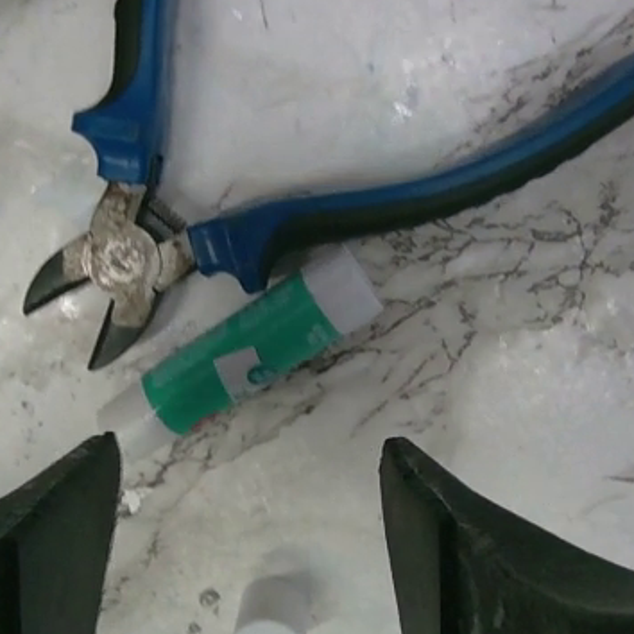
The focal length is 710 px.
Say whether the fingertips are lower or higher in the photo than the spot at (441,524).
higher
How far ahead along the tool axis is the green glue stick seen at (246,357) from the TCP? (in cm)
3
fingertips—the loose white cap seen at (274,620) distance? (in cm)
6
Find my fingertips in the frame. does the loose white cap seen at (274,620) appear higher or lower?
lower
